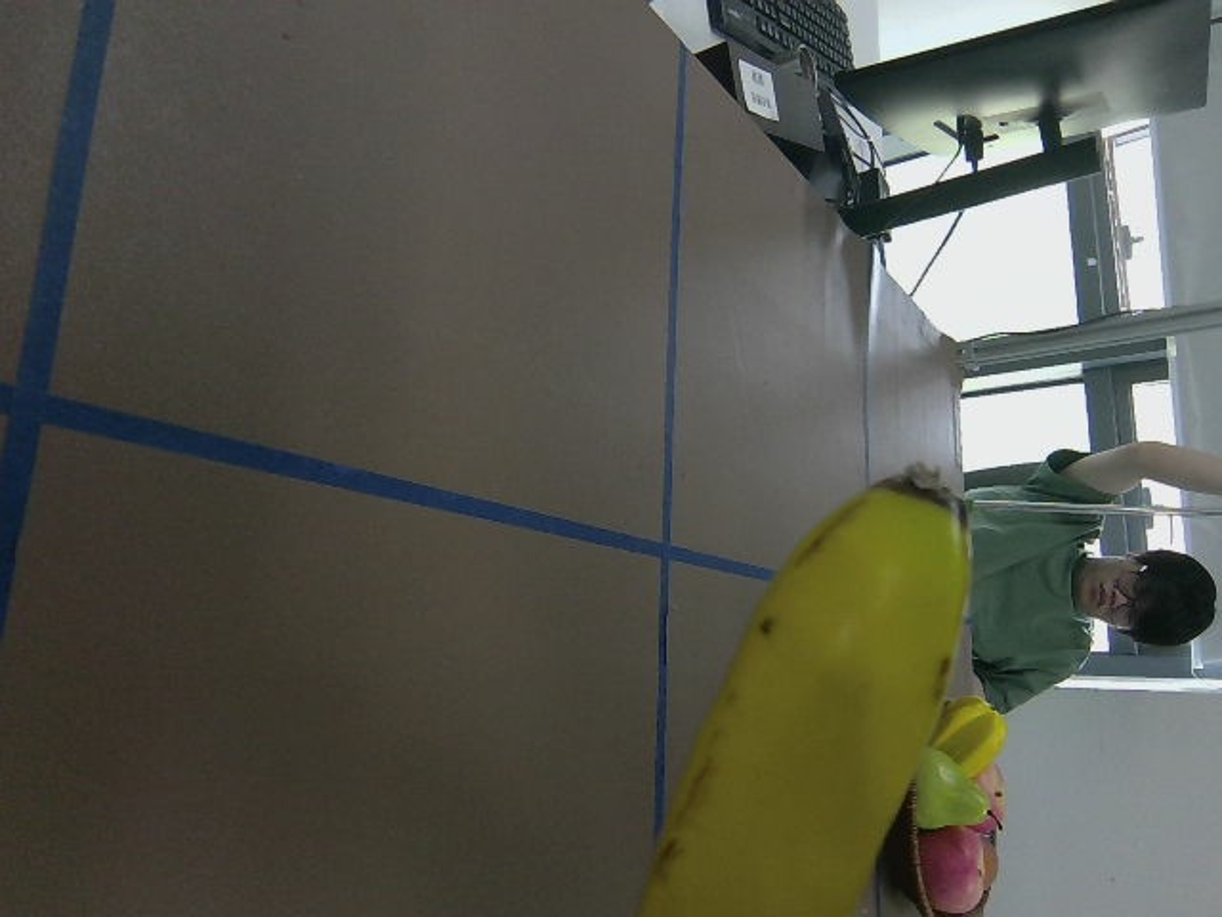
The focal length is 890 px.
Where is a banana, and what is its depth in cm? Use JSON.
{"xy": [821, 721], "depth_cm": 13.5}
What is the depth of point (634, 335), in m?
0.593
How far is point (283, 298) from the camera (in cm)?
37.2
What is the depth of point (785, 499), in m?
0.768
